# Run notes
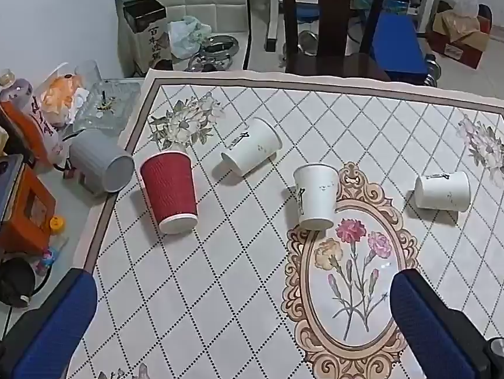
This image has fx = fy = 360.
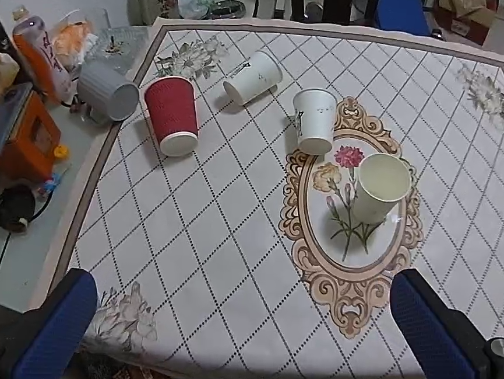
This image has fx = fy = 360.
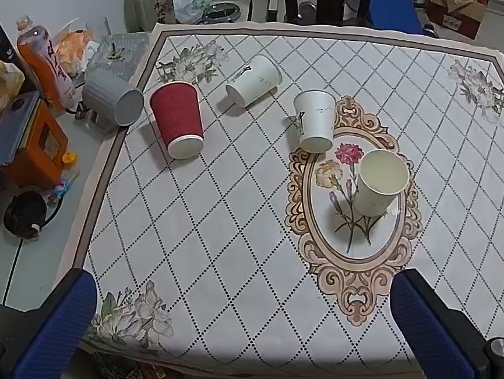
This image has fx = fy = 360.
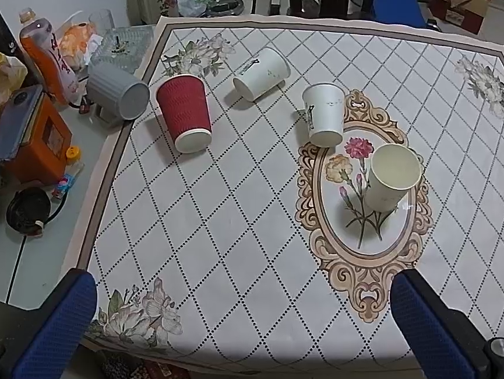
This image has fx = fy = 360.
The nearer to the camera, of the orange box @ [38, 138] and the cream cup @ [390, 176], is the cream cup.
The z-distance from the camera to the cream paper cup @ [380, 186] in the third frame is 44.1 centimetres.
